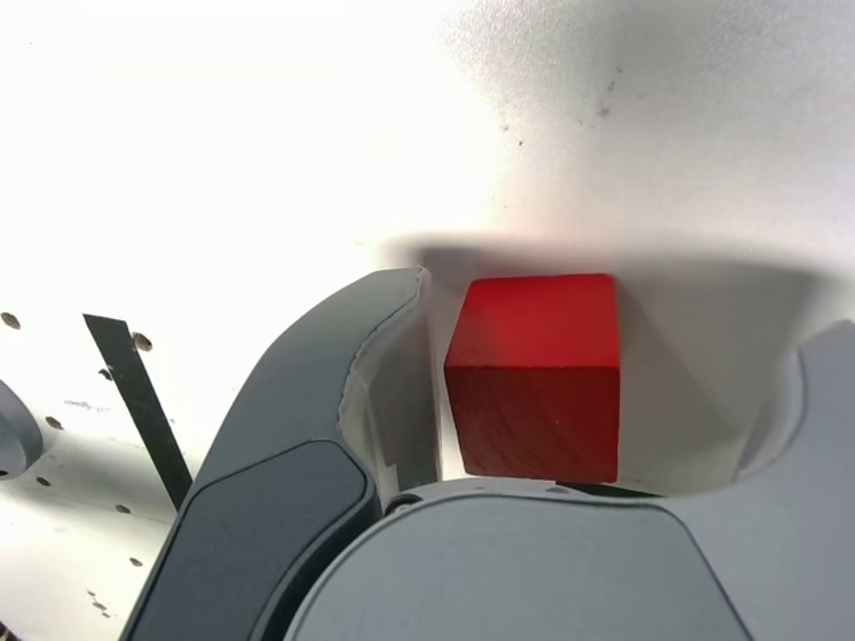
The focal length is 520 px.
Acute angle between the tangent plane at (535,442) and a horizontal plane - 6°
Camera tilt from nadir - 38°
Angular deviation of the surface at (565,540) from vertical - 3°
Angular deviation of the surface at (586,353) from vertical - 0°
